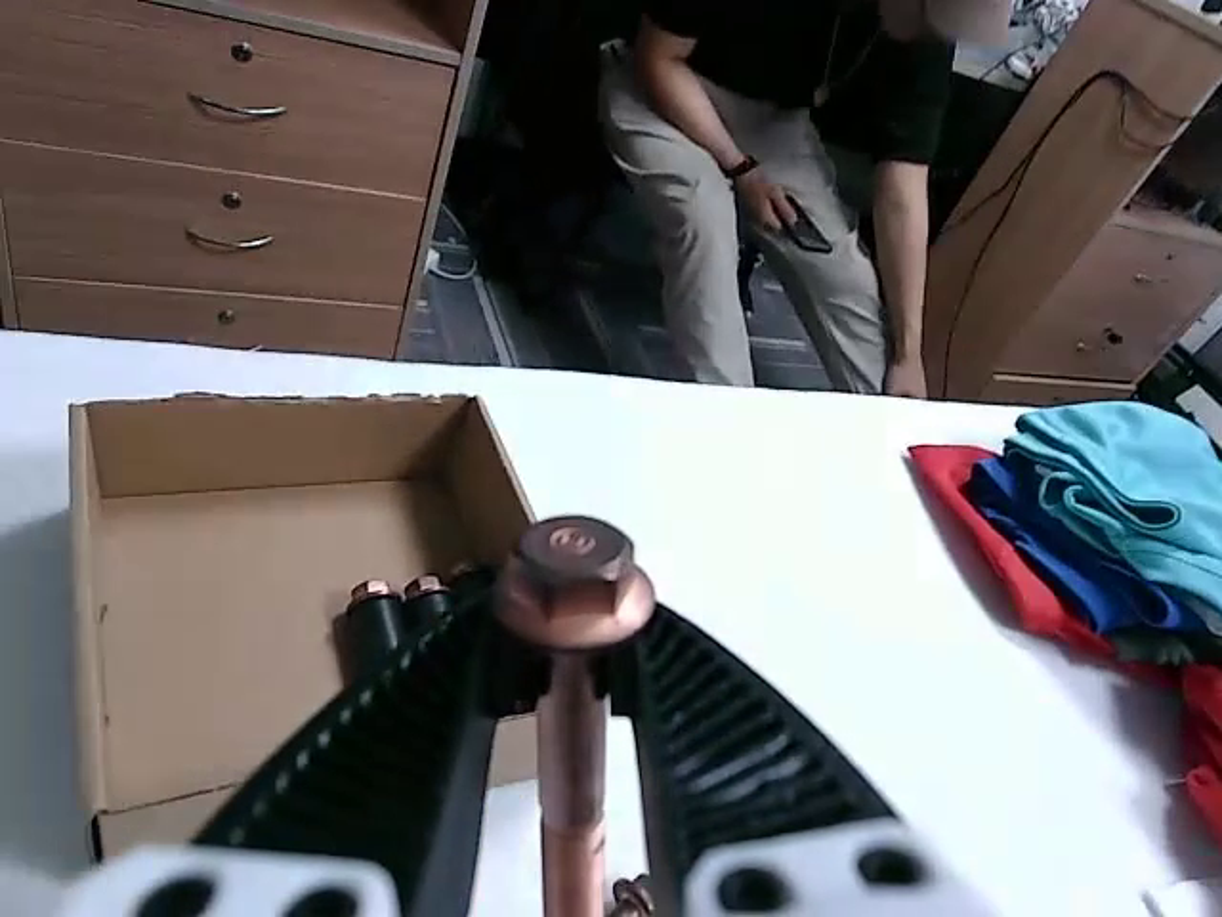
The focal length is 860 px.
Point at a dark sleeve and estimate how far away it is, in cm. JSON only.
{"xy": [909, 75], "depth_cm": 129.0}
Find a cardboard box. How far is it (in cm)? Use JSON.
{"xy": [231, 516], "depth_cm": 34.9}
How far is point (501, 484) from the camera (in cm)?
35.6
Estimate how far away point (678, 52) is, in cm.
128.9
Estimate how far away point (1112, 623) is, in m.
0.431
